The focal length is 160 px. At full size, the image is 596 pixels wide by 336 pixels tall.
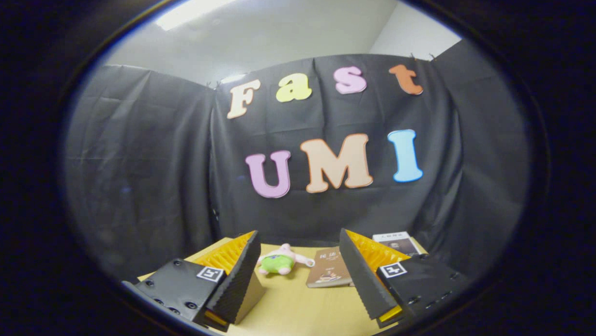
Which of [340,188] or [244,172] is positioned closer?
[340,188]

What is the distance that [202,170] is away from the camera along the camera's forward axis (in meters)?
1.025

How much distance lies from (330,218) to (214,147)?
3.353 ft

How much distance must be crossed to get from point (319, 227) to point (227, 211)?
2.265 feet

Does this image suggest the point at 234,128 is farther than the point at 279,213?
Yes

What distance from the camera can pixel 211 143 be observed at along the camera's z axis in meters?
1.123

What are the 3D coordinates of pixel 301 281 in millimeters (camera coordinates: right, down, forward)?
(12, 495, 458)

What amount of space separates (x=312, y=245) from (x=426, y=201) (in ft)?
2.414

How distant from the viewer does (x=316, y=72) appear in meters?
0.910

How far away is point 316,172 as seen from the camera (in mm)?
898

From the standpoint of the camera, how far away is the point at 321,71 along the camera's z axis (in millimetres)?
896

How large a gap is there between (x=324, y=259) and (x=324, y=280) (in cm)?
15.7

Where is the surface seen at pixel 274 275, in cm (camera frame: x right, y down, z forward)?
(-10.2, 50.8, 50.8)

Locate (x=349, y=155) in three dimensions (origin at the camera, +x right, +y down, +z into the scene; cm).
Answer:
(28.5, -8.0, 83.3)

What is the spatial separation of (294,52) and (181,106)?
1048 mm

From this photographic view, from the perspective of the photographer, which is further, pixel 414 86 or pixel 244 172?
pixel 244 172

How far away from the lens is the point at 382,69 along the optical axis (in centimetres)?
73.7

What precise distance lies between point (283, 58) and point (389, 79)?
2.890 ft

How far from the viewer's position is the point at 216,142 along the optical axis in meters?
1.123

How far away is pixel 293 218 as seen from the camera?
944 millimetres

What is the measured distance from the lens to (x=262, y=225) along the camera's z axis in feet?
3.314
